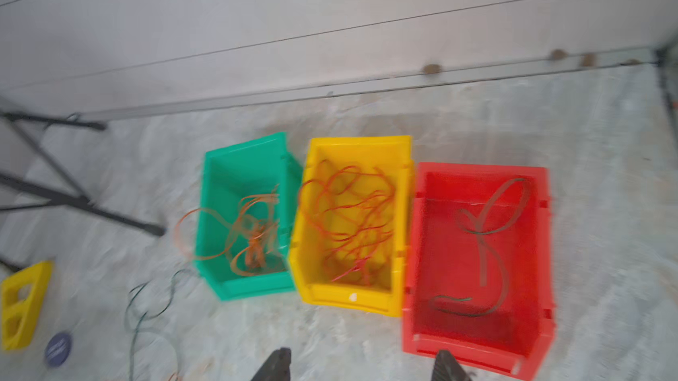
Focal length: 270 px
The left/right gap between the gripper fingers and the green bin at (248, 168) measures 16.1 cm left.
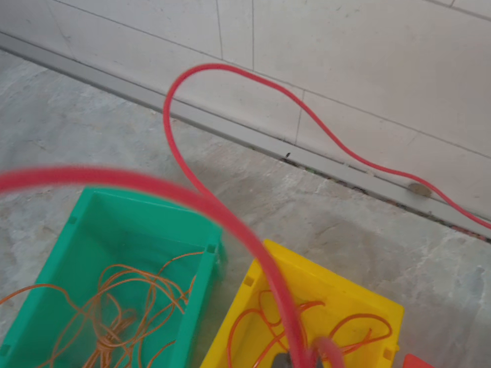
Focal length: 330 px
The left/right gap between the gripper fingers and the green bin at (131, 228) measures 16.0 cm left.
